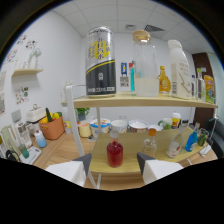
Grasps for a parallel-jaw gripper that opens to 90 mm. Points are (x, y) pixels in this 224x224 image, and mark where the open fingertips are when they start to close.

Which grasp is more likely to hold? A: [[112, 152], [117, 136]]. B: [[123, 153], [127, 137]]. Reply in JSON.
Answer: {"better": "A", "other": "slips"}

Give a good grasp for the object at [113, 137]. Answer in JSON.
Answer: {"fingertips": [[103, 141], [125, 147]]}

